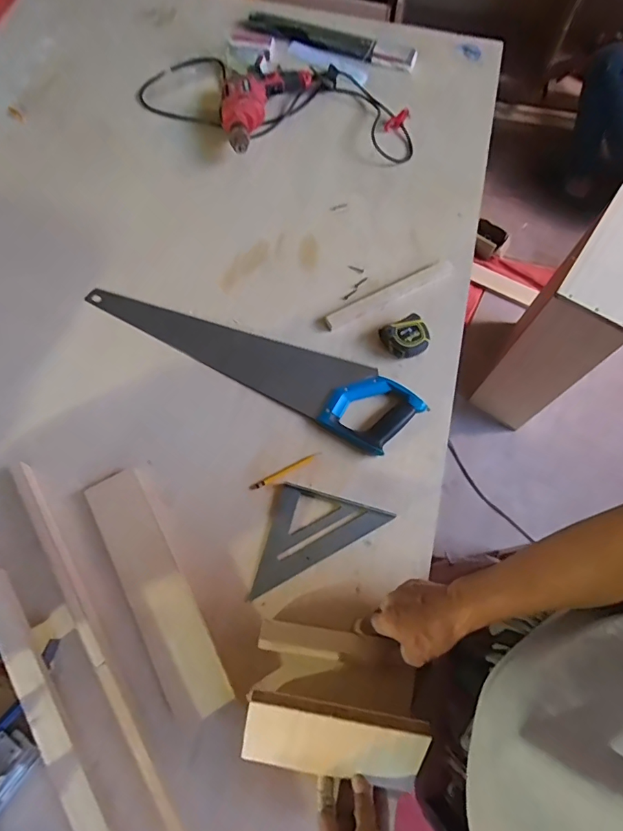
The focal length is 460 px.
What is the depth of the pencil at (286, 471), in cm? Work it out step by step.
Opposite edges: (251, 490), (317, 455)
Physical size parallel to the image plane: about 12.0 cm
Apparent size = sqrt((317 - 251)^2 + (490 - 455)^2) = 75 px
Depth = focal length * physical size / apparent size = 460 * 12.0 / 75 = 73.6 cm
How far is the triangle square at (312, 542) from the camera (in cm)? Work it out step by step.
Opposite edges: (248, 599), (394, 514)
Physical size parallel to the image plane: about 26.0 cm
Apparent size = sqrt((394 - 248)^2 + (599 - 514)^2) = 169 px
Depth = focal length * physical size / apparent size = 460 * 26.0 / 169 = 70.8 cm
